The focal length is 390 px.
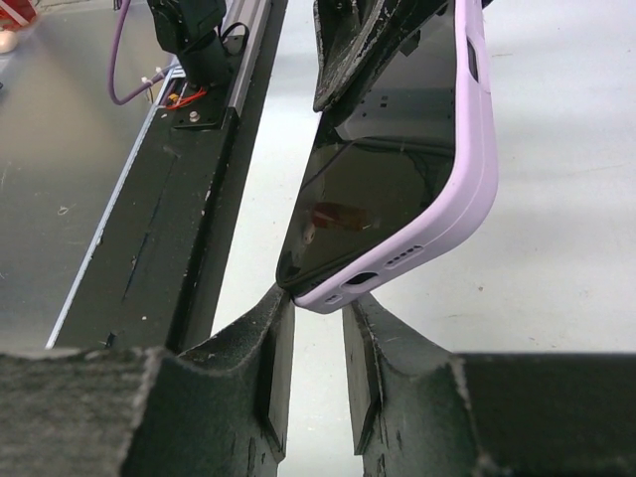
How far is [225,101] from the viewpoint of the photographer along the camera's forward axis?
533 millimetres

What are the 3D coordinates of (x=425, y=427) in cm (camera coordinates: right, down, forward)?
(1.2, 2.2, 4.6)

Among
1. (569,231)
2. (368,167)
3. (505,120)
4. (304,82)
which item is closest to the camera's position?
(368,167)

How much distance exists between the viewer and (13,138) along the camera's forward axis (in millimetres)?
578

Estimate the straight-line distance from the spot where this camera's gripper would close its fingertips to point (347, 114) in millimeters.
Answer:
68

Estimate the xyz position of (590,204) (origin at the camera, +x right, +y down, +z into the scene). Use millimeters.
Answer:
(262, -36, 376)

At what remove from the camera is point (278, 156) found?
47.6 cm

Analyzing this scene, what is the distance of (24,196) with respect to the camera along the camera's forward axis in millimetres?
507

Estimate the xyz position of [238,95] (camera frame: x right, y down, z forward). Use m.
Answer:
(-0.118, -0.205, 0.548)

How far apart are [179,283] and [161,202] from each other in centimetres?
11.8

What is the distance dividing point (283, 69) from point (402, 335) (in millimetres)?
560

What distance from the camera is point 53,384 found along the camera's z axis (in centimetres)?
3.3

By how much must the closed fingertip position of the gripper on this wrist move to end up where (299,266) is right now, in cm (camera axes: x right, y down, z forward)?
(-0.6, -0.8, -2.3)

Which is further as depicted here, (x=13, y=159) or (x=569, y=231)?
(x=13, y=159)

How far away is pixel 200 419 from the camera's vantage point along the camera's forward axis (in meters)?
0.047

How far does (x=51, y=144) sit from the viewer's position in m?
0.556

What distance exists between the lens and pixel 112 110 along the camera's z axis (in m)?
0.579

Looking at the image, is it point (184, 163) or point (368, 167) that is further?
point (184, 163)

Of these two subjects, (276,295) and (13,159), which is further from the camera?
(13,159)

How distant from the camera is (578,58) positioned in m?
0.486

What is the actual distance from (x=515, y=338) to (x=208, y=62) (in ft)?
1.617

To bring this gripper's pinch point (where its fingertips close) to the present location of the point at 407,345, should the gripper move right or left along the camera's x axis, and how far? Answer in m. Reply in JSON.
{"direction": "right", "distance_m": 0.020}

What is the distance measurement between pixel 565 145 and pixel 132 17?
30.25 inches

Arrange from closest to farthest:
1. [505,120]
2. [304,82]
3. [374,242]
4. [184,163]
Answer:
[374,242], [505,120], [184,163], [304,82]

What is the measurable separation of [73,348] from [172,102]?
13.94 inches

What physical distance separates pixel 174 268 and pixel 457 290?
283mm

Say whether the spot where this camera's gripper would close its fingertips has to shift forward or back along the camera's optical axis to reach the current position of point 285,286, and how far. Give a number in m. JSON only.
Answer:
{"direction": "back", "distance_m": 0.023}
